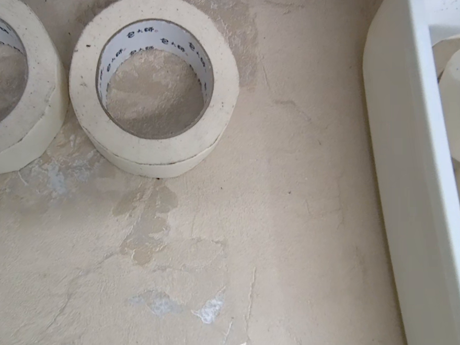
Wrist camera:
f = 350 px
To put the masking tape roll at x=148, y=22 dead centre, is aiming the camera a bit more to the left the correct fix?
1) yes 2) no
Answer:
1
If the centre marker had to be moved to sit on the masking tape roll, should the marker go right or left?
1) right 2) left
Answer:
2
